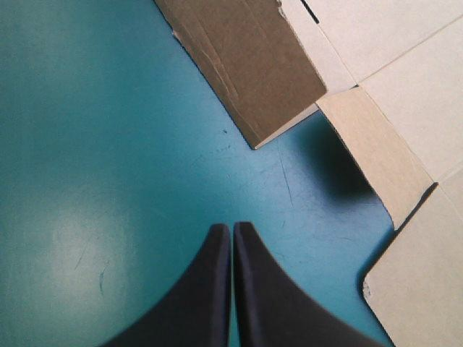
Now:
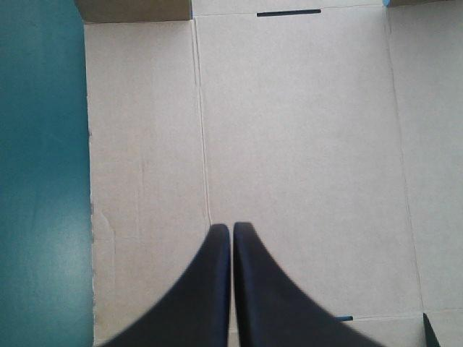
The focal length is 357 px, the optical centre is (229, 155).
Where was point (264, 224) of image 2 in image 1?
hidden
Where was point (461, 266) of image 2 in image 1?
out of view
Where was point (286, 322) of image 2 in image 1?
on the gripper
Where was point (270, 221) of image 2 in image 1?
hidden
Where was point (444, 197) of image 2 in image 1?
out of view
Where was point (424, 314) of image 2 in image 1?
out of view
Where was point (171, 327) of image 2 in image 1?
on the gripper
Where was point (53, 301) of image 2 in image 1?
out of view
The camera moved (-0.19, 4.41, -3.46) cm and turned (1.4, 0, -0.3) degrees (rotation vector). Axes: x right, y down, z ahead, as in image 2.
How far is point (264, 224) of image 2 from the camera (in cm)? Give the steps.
In image 1: hidden, so can't triangulate
Depth by eye ≈ 31.9 cm
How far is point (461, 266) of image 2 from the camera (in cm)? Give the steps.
In image 1: out of view, so can't triangulate
Depth by eye ≈ 31.6 cm
